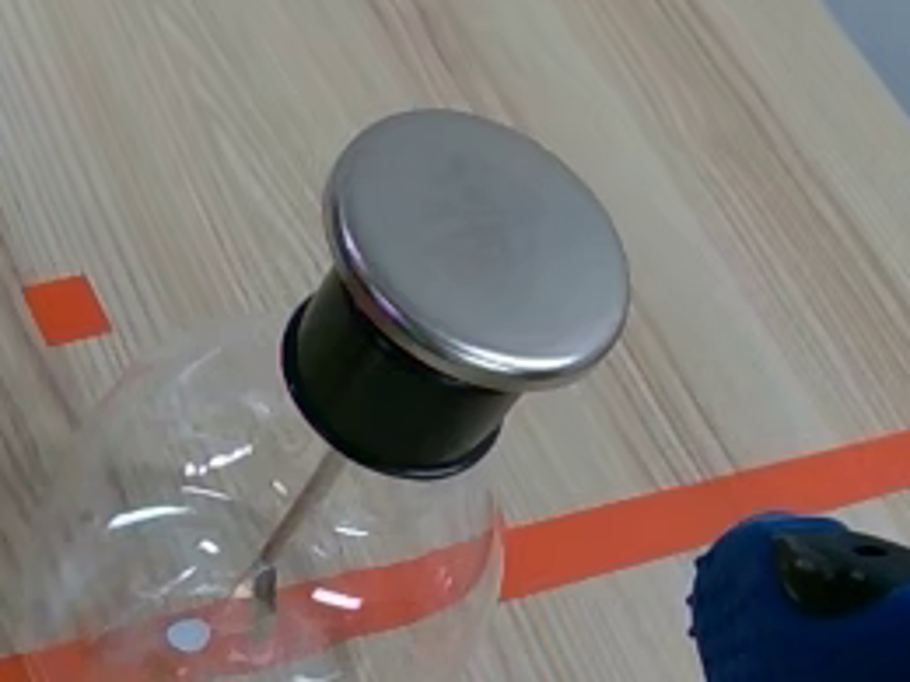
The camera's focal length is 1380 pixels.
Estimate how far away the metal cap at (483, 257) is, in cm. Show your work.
Physical size ≈ 5.0 cm
Endpoints: (347, 148), (604, 354)
Size in the image = √((604 - 347)² + (354 - 148)²) = 329 px
Depth = focal length × physical size / size in the image = 1380 × 5.0 / 329 = 21.0 cm
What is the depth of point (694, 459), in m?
0.41
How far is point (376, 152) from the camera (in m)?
0.21
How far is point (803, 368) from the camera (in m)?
0.45
